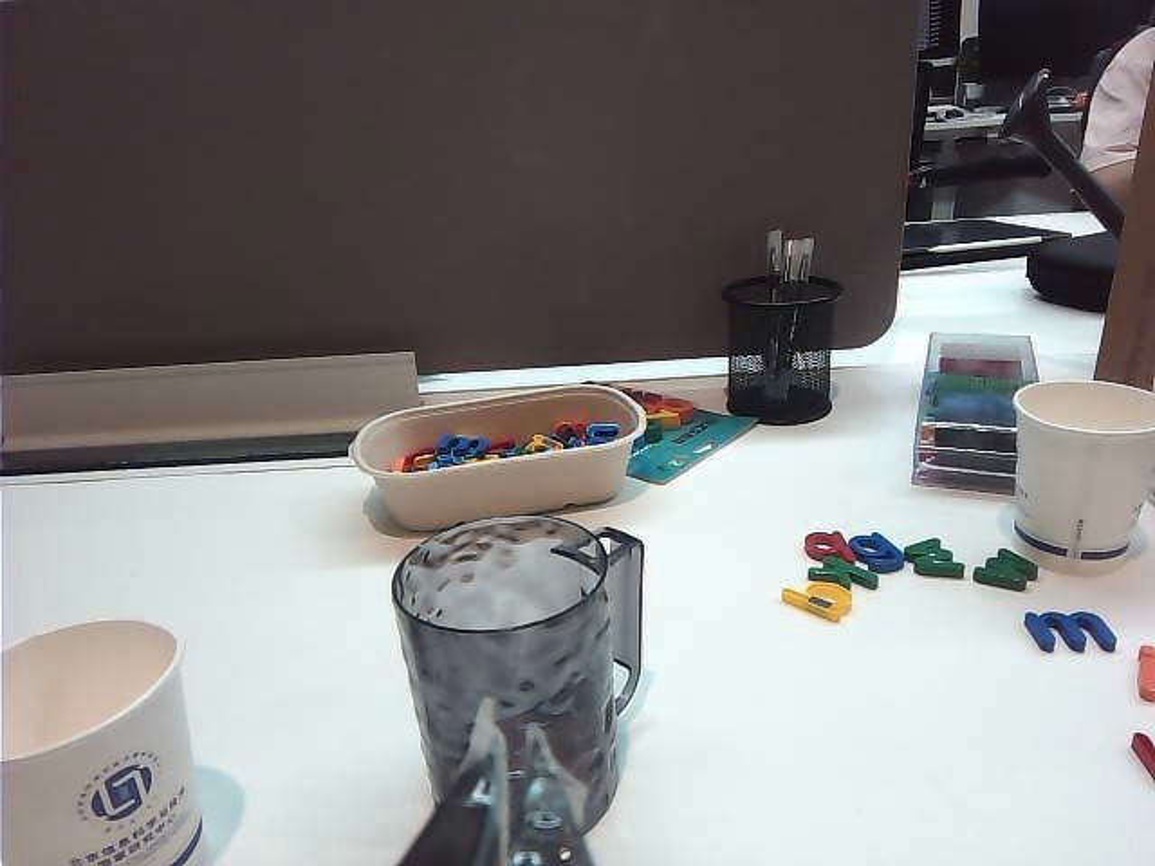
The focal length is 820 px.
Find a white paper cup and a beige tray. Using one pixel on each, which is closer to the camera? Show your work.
White paper cup: pixel (1085, 468), depth ≈ 40.0 cm
Beige tray: pixel (574, 477), depth ≈ 50.9 cm
Depths: 40.0 < 50.9
Answer: white paper cup
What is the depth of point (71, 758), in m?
0.239
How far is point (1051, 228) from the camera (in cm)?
121.4
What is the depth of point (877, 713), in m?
0.343
